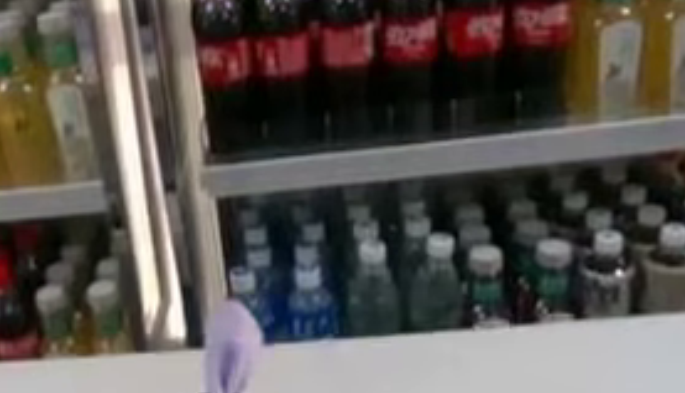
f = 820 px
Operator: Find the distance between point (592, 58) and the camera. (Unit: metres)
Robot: It's 0.972 metres away.
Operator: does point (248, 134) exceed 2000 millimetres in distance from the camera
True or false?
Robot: false
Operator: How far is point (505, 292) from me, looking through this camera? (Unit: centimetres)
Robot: Looks like 109.4 centimetres.
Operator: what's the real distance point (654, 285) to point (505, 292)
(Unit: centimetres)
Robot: Around 16.9 centimetres, point to point.
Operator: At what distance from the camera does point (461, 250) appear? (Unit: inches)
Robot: I'd say 42.7 inches.
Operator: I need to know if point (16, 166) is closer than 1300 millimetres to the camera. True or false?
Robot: true
